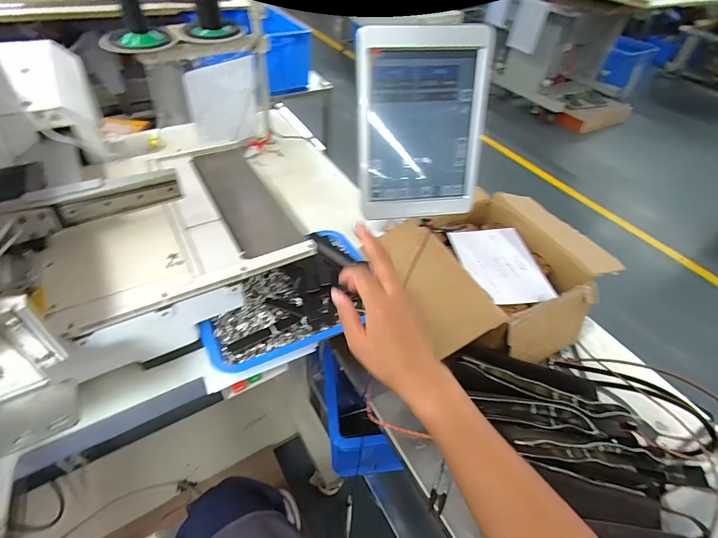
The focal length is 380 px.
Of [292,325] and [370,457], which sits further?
[370,457]

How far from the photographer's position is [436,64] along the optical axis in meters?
0.430

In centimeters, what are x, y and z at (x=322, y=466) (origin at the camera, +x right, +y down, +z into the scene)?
(-9.3, 50.6, 97.8)

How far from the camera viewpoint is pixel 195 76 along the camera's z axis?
77.5 cm

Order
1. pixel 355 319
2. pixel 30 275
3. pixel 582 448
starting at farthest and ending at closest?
pixel 582 448
pixel 30 275
pixel 355 319

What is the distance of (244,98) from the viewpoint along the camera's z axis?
852mm

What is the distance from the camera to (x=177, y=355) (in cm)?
53.3

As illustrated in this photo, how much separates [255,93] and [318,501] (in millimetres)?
1066

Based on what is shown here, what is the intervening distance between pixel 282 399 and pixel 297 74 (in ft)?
4.057

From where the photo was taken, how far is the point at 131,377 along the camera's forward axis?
51.2cm

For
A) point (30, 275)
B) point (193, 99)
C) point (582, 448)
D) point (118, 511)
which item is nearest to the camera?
point (30, 275)

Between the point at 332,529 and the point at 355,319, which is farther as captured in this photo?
the point at 332,529

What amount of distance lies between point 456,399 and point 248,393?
898 millimetres

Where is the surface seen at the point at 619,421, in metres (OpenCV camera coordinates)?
(0.372, 0.218, 0.546)

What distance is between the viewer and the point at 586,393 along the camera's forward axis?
0.604m

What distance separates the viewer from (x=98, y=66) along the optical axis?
193.6 cm

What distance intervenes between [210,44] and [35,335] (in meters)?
0.682

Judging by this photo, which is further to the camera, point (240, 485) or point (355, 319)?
point (240, 485)

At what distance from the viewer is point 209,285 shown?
0.483 meters

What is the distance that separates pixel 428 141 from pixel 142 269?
1.298ft

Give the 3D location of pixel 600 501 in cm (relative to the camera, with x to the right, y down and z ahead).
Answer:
(31.6, 30.4, 50.0)

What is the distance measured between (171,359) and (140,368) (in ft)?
0.137

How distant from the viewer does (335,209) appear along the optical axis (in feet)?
2.721
